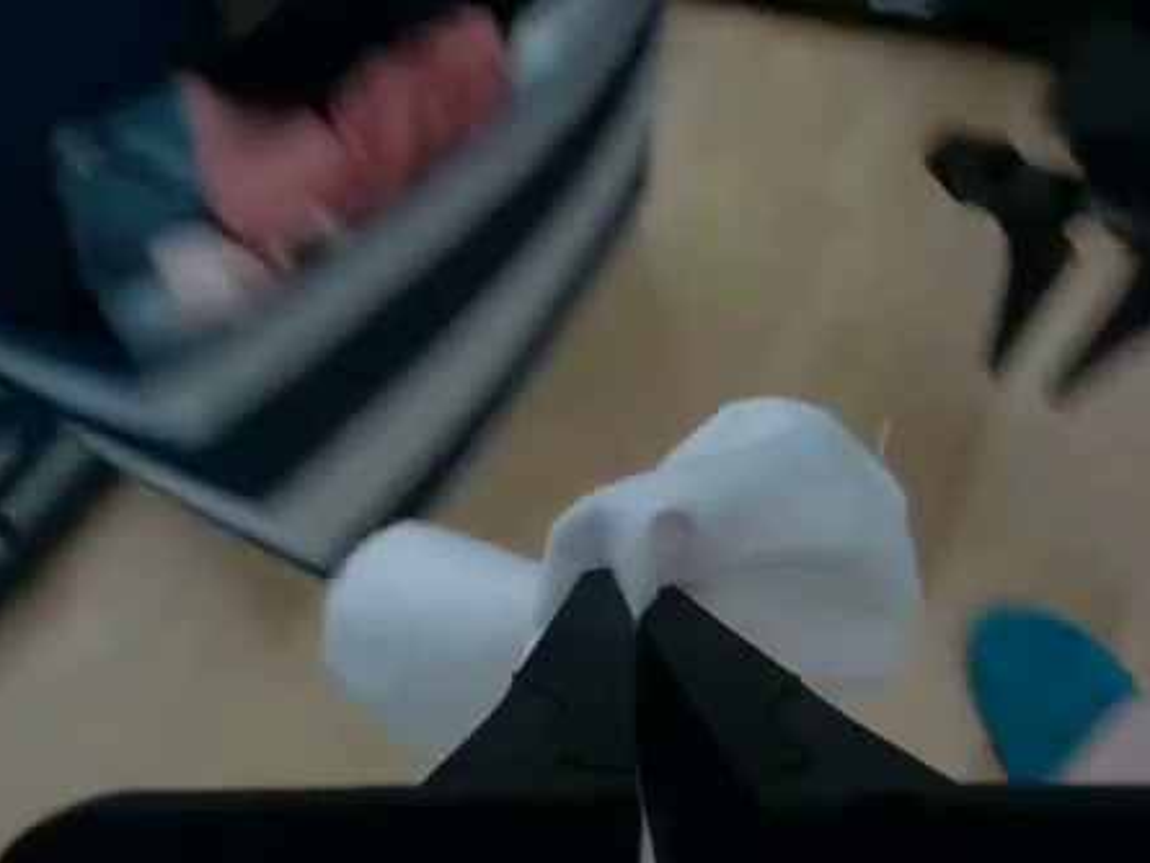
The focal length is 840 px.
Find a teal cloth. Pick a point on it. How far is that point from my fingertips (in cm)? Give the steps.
Where the fingertips would meet: at (637, 618), depth ≈ 11.0 cm
Teal cloth: at (1050, 680), depth ≈ 39.2 cm
Ahead = object depth - fingertip depth = 39.2 - 11.0 = 28.2 cm
Right of the fingertips ≈ 22.2 cm
Down from the fingertips ≈ 7.9 cm
Total distance = sqrt(ahead^2 + right^2 + down^2) = sqrt(28.2^2 + 22.2^2 + 7.9^2) = 36.7 cm
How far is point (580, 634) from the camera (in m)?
0.086
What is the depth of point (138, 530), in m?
0.520
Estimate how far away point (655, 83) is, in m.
0.449
